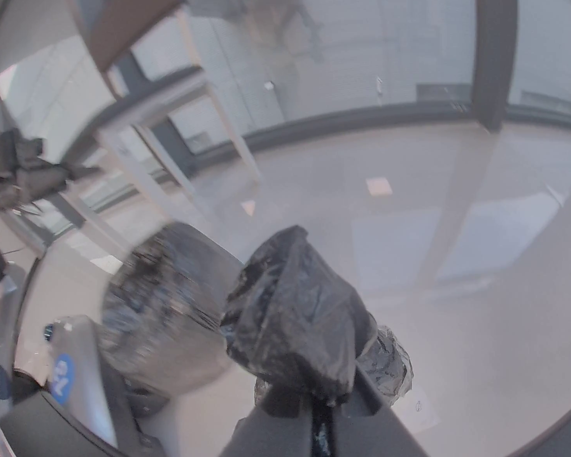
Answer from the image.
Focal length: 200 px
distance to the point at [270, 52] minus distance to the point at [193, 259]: 36.3 centimeters
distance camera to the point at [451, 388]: 20.2 centimeters
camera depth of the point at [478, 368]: 19.8 centimeters
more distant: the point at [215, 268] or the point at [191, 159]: the point at [191, 159]
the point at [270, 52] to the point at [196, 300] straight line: 85.4 centimeters
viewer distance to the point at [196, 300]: 24.3 centimeters
